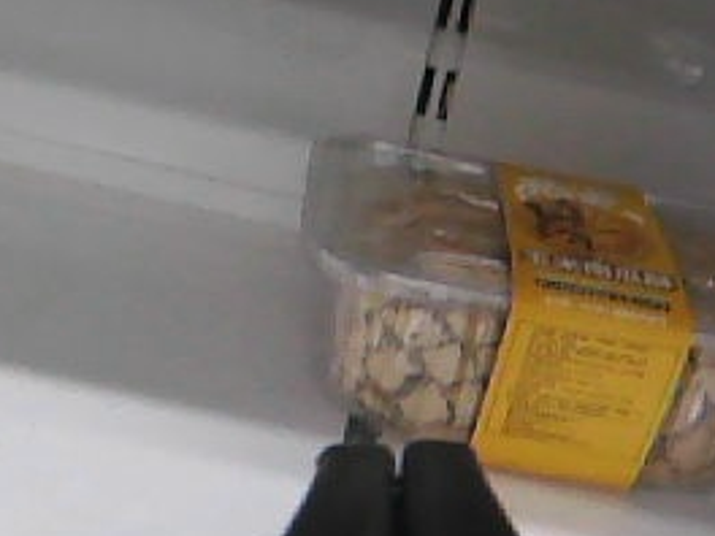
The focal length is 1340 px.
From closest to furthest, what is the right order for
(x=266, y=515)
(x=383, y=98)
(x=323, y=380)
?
(x=266, y=515)
(x=323, y=380)
(x=383, y=98)

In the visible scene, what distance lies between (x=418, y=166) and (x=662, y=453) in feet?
0.580

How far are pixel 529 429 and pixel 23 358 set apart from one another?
22.0cm

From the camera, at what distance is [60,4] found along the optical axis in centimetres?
73.0

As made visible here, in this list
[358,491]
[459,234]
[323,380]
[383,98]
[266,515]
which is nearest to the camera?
[358,491]

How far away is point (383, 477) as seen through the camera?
4.26 inches

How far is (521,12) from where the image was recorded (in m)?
0.692

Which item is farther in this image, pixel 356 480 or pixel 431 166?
pixel 431 166

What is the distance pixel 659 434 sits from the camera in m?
0.551

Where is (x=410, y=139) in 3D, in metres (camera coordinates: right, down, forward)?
(0.029, -0.071, 0.730)

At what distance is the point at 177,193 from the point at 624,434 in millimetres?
320

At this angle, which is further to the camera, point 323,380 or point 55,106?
point 55,106

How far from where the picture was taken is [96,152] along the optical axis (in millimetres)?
759

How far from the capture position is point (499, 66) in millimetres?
705

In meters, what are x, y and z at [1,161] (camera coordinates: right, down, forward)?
(-0.202, -0.061, 0.764)

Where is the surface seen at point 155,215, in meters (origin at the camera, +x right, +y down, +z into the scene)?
(-0.111, -0.029, 0.742)

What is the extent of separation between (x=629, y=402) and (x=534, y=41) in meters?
0.237

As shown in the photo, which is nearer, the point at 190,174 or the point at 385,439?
the point at 385,439

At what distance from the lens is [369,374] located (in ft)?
1.840

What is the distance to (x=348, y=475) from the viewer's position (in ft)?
0.360

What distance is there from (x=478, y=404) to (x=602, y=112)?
0.225 metres

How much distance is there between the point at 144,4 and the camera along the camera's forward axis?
2.369 ft

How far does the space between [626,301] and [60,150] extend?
0.372 m
